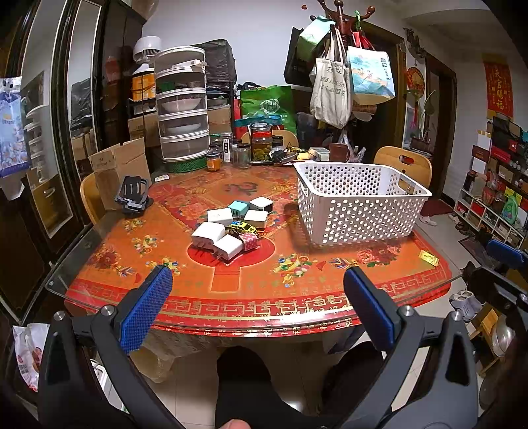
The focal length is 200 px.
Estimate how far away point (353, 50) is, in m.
0.765
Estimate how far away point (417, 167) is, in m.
0.873
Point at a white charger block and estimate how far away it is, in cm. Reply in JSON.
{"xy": [222, 216], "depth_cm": 46.5}
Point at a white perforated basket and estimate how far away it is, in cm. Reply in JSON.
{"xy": [349, 203], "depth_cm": 34.2}
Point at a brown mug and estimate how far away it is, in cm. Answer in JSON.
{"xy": [340, 154], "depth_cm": 82.1}
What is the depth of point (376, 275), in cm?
31.9
